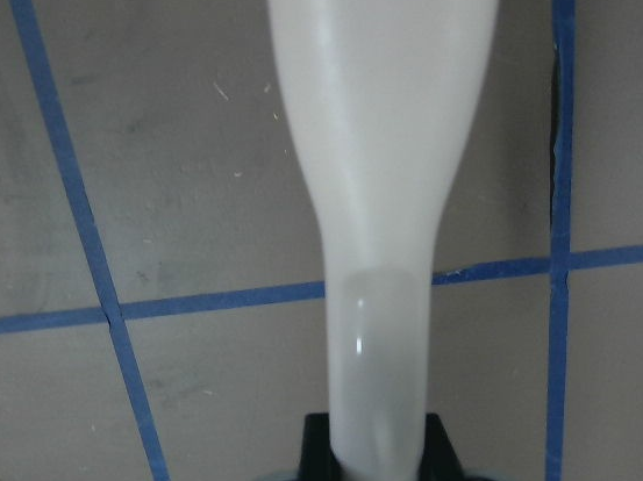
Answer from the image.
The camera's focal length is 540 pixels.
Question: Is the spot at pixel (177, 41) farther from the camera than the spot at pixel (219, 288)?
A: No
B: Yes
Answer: A

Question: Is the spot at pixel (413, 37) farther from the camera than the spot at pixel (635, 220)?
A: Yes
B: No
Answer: B

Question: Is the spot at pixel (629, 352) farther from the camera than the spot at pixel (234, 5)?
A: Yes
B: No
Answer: A

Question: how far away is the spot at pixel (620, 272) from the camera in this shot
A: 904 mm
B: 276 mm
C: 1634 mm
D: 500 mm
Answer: B

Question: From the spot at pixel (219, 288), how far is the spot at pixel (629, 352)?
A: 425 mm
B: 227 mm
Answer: B

